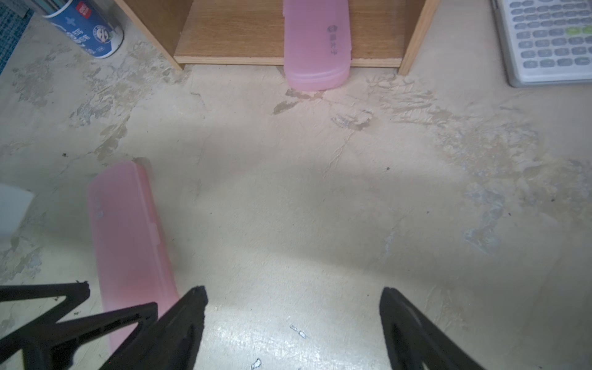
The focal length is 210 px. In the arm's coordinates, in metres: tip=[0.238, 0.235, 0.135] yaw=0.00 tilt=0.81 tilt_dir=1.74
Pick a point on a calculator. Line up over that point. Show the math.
Calculator: pixel (535, 53)
Going straight down, the gripper lands at: (315, 280)
Gap right in the picture: about 0.234 m
Gap up in the picture: about 0.209 m
Picture right, in the arm's axes = (cos(yaw), sin(yaw)) = (cos(0.00), sin(0.00)) = (1.000, 0.000)
Picture up, in the arm's axes = (-sin(yaw), cos(yaw)) = (0.000, 1.000)
Move = gap right * picture right + gap up * picture up = 0.234 * (1.000, 0.000) + 0.209 * (0.000, 1.000) = (0.234, 0.209) m
New position = tip + move = (0.238, 0.235) + (0.234, 0.209) = (0.472, 0.444) m
Length of the move = sqrt(0.234^2 + 0.209^2) = 0.314 m
Lined up before moving (within 0.02 m)? 0.314 >= 0.02, so no
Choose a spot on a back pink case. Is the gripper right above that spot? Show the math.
Back pink case: pixel (136, 280)
Going straight down, the gripper lands at: (315, 280)
Gap right in the picture: about -0.193 m
Gap up in the picture: about -0.003 m
Picture right, in the arm's axes = (cos(yaw), sin(yaw)) = (cos(0.00), sin(0.00)) = (1.000, 0.000)
Picture up, in the arm's axes = (-sin(yaw), cos(yaw)) = (0.000, 1.000)
Move = gap right * picture right + gap up * picture up = -0.193 * (1.000, 0.000) + (-0.003) * (0.000, 1.000) = (-0.193, -0.003) m
New position = tip + move = (0.238, 0.235) + (-0.193, -0.003) = (0.045, 0.232) m
Length of the move = sqrt((-0.193)^2 + (-0.003)^2) = 0.193 m
Lined up (within 0.02 m)? 0.193 >= 0.02, so no
